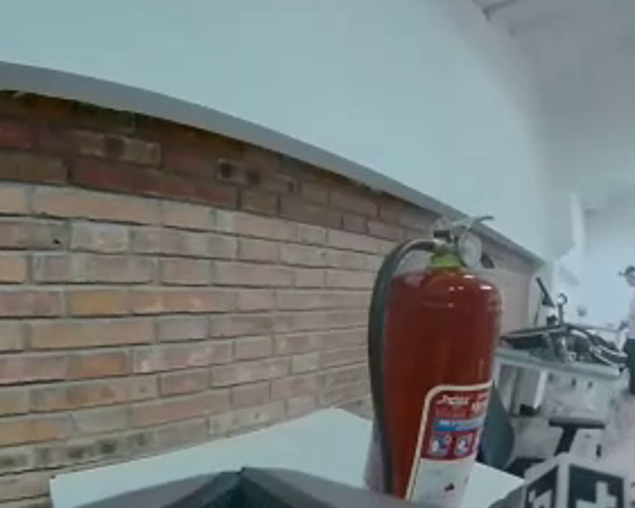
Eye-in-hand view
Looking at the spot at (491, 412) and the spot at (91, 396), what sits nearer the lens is the spot at (91, 396).
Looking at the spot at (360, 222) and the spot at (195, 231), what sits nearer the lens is the spot at (195, 231).
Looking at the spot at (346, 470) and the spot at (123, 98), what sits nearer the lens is the spot at (123, 98).
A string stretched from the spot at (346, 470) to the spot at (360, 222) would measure 28 inches.
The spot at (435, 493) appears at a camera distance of 13 inches.
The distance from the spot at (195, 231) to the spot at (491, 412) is 55 inches.
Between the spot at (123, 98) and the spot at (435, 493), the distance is 28 inches.
